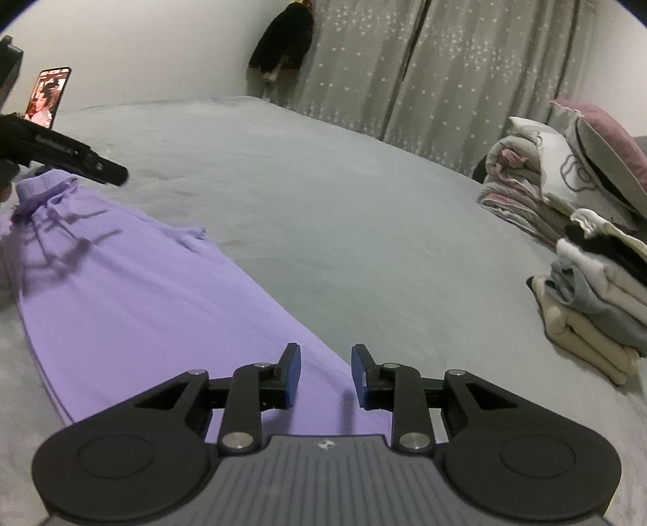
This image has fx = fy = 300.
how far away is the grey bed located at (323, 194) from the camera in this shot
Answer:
19.3 in
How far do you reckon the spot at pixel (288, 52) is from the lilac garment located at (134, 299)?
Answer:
110.9 in
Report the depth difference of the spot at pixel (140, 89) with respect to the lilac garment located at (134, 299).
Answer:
51.3 in
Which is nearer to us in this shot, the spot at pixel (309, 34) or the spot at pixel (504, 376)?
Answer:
the spot at pixel (504, 376)
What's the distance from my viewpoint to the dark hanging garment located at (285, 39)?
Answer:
80.6 in
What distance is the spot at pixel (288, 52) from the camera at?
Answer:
83.7 in
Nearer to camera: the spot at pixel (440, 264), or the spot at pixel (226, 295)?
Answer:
the spot at pixel (226, 295)
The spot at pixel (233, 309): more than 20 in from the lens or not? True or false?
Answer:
false
